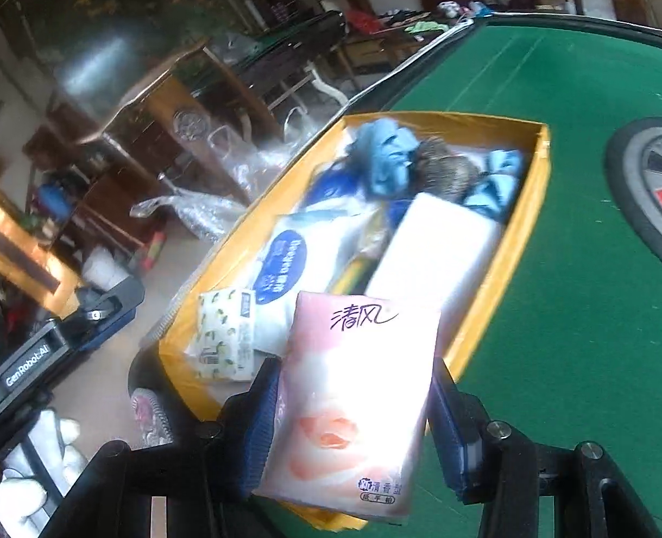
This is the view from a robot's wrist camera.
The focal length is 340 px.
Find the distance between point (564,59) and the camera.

Approximately 31.3 centimeters.

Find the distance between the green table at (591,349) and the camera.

Approximately 14.4 centimeters.

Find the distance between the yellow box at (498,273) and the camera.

Approximately 16.9 centimeters.

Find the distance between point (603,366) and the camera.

Approximately 13.5 centimeters.

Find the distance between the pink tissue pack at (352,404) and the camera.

Approximately 9.7 centimeters.

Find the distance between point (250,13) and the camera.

Approximately 254.7 centimeters.

